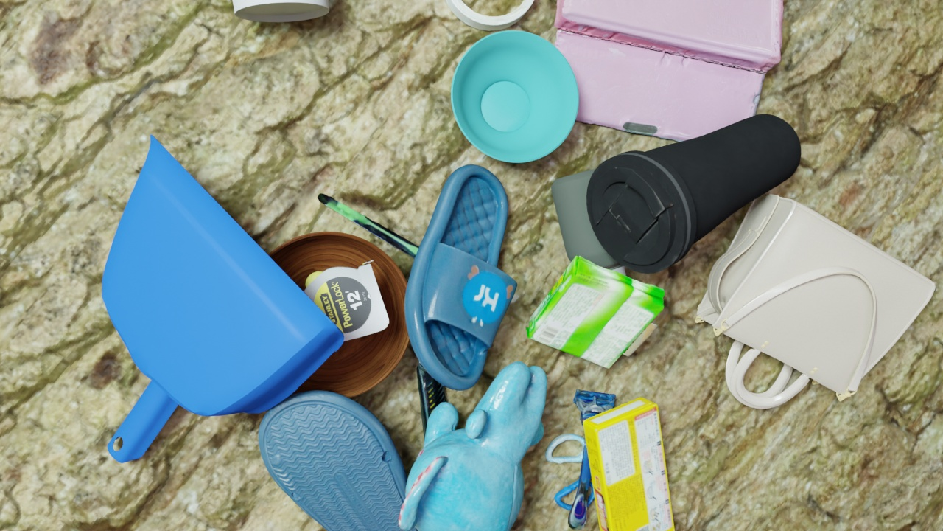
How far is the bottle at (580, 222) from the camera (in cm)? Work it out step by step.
Edges: (586, 170), (619, 272)
Real size parallel to the image plane ≈ 10.5 cm
Size in the image = √((619 - 586)² + (272 - 170)²) = 107 px
Focal length ≈ 680 px
Depth = focal length × real size / size in the image = 680 × 10.5 / 107 = 66.7 cm
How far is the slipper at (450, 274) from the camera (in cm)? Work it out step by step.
Edges: (501, 183), (425, 372)
Real size parallel to the image plane ≈ 18.4 cm
Size in the image = √((501 - 425)² + (372 - 183)²) = 204 px
Depth = focal length × real size / size in the image = 680 × 18.4 / 204 = 61.3 cm
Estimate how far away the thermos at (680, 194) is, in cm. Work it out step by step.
Edges: (588, 217), (800, 156)
Real size parallel to the image plane ≈ 20.3 cm
Size in the image = √((800 - 588)² + (217 - 156)²) = 221 px
Depth = focal length × real size / size in the image = 680 × 20.3 / 221 = 62.5 cm
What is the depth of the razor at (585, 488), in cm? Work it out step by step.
Edges: (594, 391), (578, 529)
Real size parallel to the image plane ≈ 13.8 cm
Size in the image = √((594 - 578)² + (529 - 391)²) = 139 px
Depth = focal length × real size / size in the image = 680 × 13.8 / 139 = 67.5 cm
